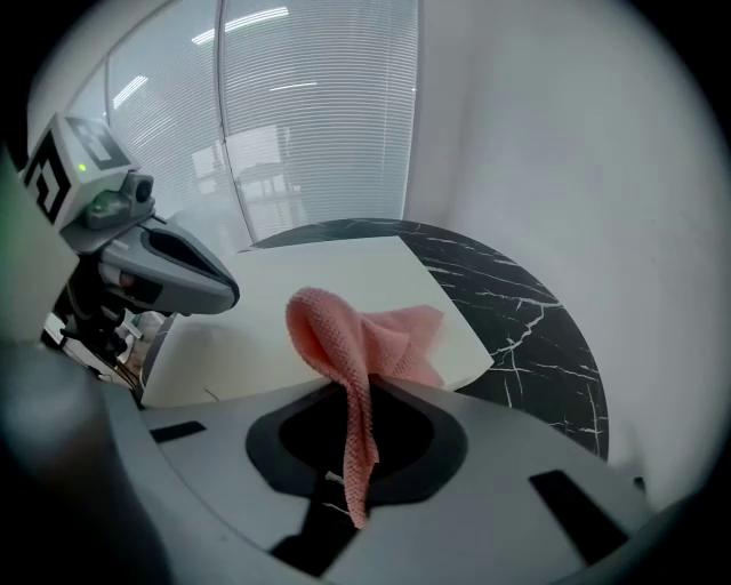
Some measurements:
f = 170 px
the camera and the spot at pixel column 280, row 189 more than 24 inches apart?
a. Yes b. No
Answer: a.
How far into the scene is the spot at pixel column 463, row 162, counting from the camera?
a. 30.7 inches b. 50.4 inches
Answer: a.
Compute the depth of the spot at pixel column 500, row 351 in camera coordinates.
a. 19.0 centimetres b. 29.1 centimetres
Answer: a.
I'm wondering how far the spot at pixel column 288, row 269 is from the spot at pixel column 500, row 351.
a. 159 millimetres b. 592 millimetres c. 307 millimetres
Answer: c.
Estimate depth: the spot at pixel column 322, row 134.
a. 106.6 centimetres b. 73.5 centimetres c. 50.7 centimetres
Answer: b.
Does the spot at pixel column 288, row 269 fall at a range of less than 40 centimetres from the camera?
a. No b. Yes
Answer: b.
